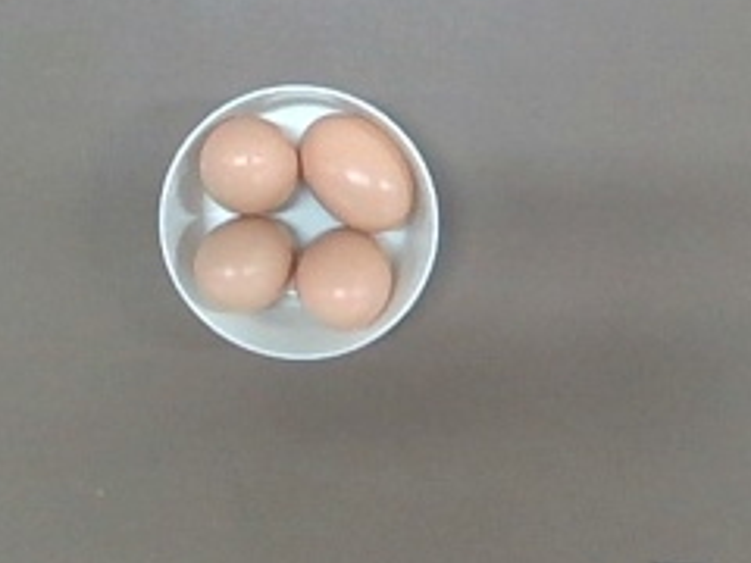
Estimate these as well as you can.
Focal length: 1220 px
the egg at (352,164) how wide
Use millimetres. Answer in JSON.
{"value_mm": 56}
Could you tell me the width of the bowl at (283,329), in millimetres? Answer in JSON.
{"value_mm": 120}
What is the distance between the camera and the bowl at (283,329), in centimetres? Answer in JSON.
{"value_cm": 53.0}
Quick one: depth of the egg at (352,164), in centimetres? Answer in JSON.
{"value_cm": 51.4}
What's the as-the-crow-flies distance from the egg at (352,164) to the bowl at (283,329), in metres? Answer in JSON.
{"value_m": 0.080}
